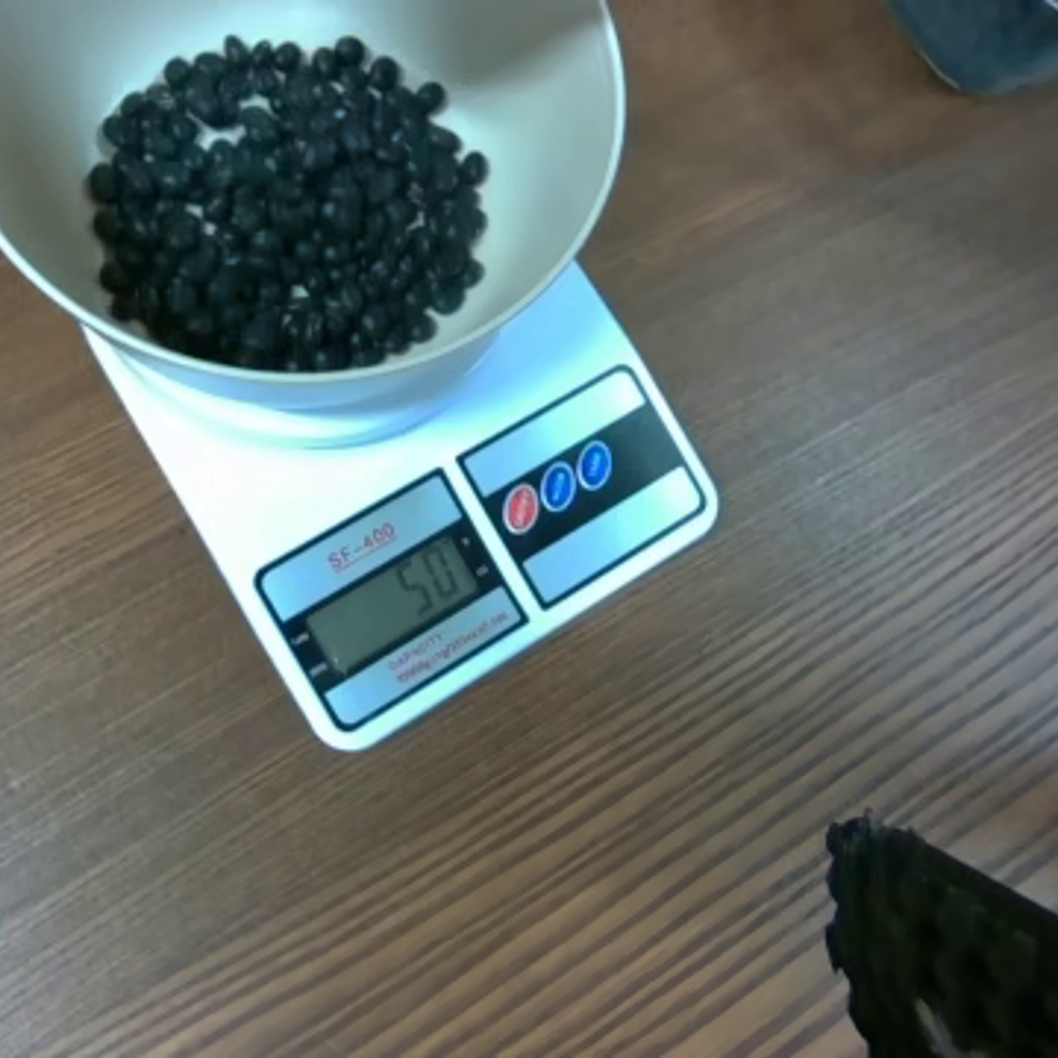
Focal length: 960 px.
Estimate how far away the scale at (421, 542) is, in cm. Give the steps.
True span ~ 15.0 cm
Opposite edges: (213, 548), (612, 317)
Span in the image = sqrt((612 - 213)**2 + (548 - 317)**2) = 461 px
Distance = focal length * true span / span in the image = 960 * 15.0 / 461 = 31.2 cm
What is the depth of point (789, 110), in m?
0.371
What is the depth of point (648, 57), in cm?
36.8
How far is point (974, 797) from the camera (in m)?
0.323
